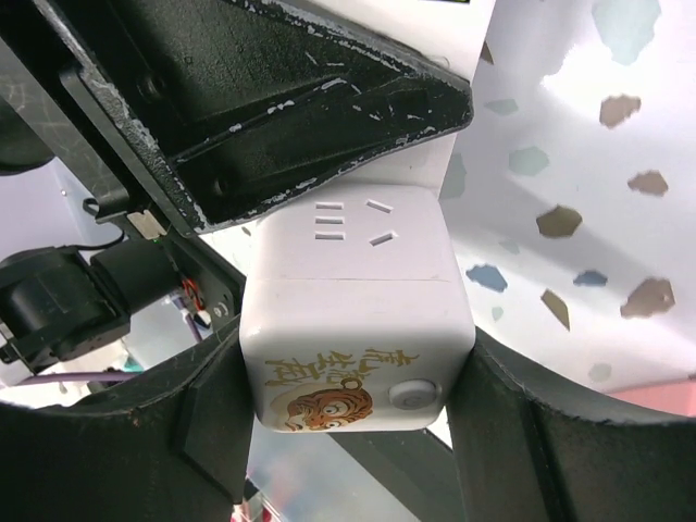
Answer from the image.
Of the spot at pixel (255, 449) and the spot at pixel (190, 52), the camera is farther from the spot at pixel (255, 449).
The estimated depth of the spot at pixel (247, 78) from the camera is 10 centimetres.
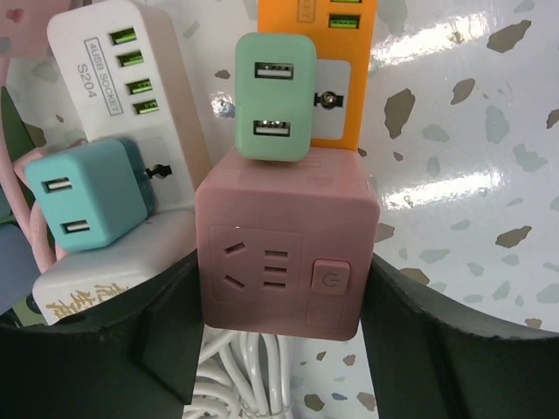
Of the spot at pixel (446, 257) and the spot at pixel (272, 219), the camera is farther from the spot at pixel (446, 257).
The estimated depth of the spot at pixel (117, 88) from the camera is 16 centimetres.
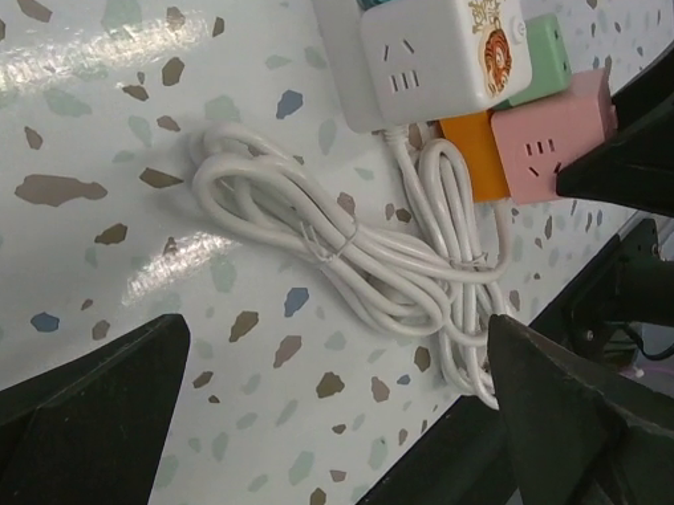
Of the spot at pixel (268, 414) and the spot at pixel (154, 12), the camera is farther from the spot at pixel (268, 414).
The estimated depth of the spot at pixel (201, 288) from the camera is 25 centimetres.
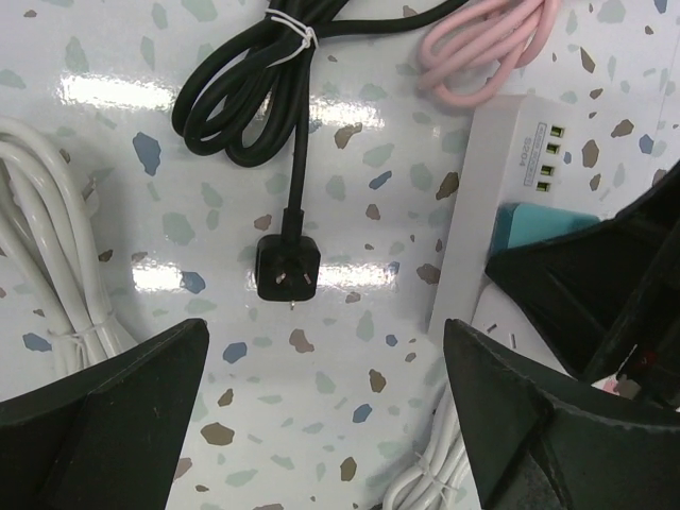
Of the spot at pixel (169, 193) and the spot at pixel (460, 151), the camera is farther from the spot at pixel (460, 151).
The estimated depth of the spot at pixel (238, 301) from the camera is 25 centimetres.
